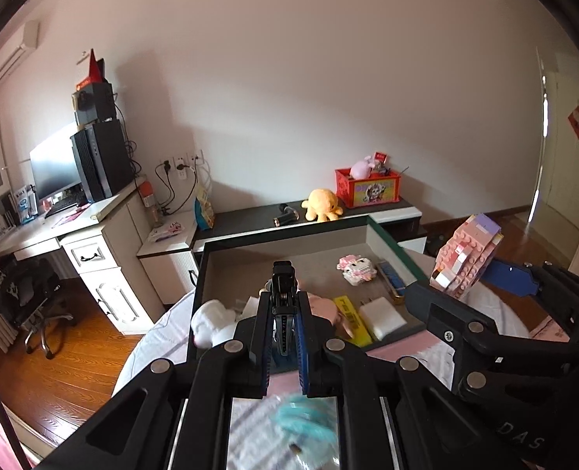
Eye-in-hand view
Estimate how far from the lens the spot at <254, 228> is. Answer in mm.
It's about 1130 mm away.
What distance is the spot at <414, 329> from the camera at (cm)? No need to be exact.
The camera is 19 cm from the spot at <414, 329>.
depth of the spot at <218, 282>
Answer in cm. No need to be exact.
35 cm.
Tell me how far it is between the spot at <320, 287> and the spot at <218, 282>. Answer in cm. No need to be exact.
Around 15 cm.
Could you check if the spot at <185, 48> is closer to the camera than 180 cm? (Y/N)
Y
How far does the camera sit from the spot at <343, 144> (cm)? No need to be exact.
126 cm, roughly.
